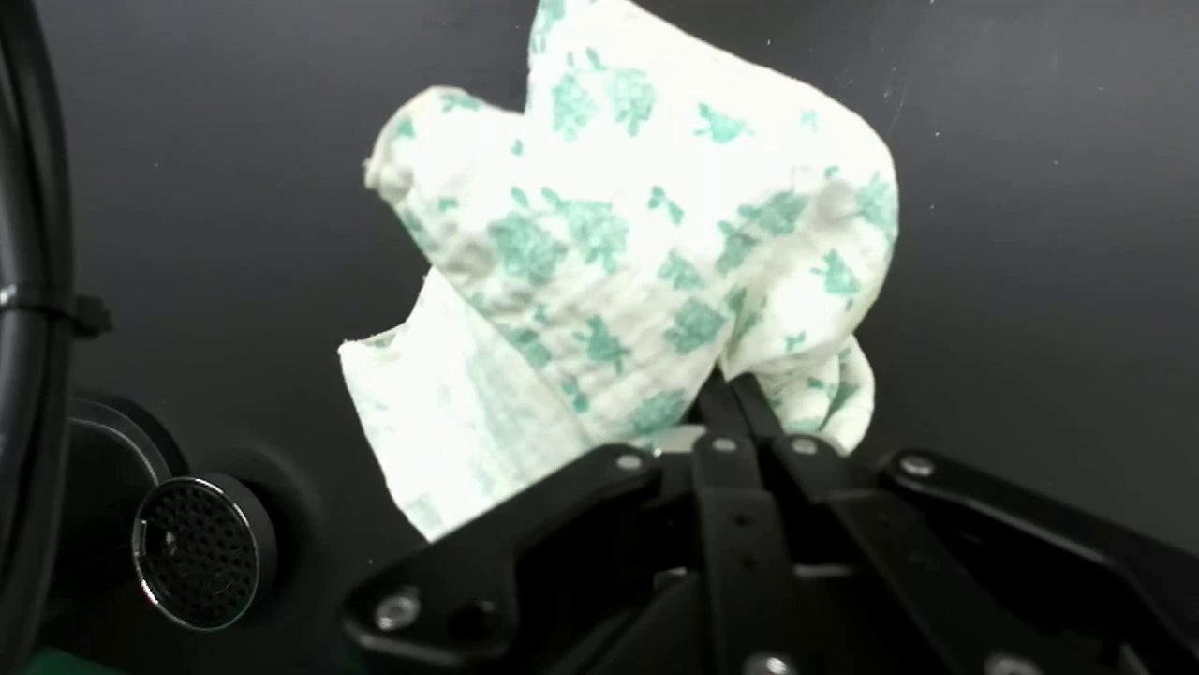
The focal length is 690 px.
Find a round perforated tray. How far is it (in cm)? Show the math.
Pixel: (196, 553)
Endpoints: (199, 477), (209, 630)
Apparent span = sqrt((209 - 199)**2 + (630 - 477)**2) = 153 px
Physical span ~ 9.0 cm
Depth = focal length * physical span / apparent span = 690 * 9.0 / 153 = 40.6 cm
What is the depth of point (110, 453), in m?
0.415
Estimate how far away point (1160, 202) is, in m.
0.289
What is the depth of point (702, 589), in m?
0.087
